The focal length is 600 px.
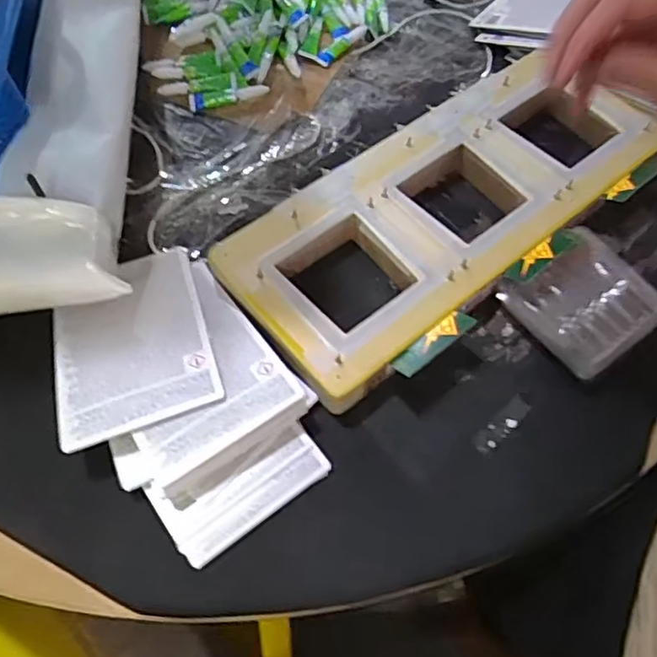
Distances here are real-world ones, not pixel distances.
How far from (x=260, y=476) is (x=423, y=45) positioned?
0.521 m

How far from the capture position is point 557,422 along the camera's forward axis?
1.540 ft

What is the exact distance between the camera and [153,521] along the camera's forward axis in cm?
41.4

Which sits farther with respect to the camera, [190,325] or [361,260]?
[361,260]

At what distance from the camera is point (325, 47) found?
66.8 centimetres

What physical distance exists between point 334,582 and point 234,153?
1.304 ft

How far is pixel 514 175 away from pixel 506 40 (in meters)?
0.218

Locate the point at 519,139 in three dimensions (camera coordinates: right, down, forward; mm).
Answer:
(180, -179, 561)

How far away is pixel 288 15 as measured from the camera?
2.096 feet

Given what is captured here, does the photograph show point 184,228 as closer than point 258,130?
Yes

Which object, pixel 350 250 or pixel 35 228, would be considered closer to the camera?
pixel 35 228

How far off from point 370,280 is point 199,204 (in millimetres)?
176

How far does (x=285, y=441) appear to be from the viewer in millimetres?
444

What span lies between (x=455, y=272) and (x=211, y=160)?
0.263 m

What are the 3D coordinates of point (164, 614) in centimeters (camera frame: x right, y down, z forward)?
(-10.8, 18.9, 40.2)

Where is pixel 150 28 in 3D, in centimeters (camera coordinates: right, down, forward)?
(-19.6, -33.1, 64.9)

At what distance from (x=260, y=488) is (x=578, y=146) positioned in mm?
439

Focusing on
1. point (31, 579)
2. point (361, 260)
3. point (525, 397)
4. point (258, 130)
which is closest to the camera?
point (31, 579)

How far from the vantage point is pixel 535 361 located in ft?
1.604

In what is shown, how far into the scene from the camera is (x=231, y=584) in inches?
16.05

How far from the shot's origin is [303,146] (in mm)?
593

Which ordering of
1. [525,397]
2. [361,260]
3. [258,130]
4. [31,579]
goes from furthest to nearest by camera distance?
1. [258,130]
2. [361,260]
3. [525,397]
4. [31,579]

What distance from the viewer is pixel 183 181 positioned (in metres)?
0.564
